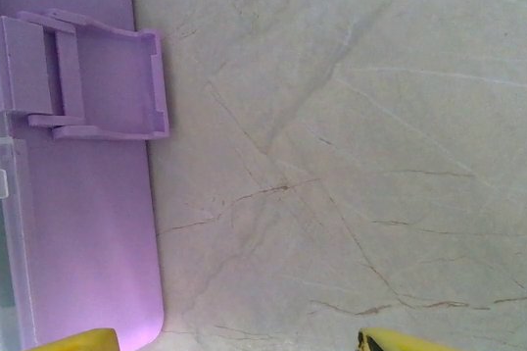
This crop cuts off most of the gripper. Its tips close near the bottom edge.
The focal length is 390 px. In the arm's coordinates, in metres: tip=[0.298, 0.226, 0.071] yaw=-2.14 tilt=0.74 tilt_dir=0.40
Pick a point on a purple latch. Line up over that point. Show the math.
Purple latch: at (84, 75)
Spot straight below the gripper: (333, 289)
Offset right in the picture ≈ -0.091 m
Offset up in the picture ≈ 0.084 m
Picture right, in the arm's axes = (cos(yaw), sin(yaw)) = (cos(-2.14), sin(-2.14)) = (-0.539, -0.842)
Picture up, in the arm's axes = (-sin(yaw), cos(yaw)) = (0.842, -0.539)
Move = offset right × picture right + offset up × picture up = -0.091 × (-0.539, -0.842) + 0.084 × (0.842, -0.539) = (0.120, 0.031) m
Target = tip + move = (0.298, 0.226) + (0.120, 0.031) = (0.418, 0.257) m
Length of the move = √(0.120² + 0.031²) = 0.124 m
Lined up before moving (within 0.02 m)? 0.124 ≥ 0.02, so no
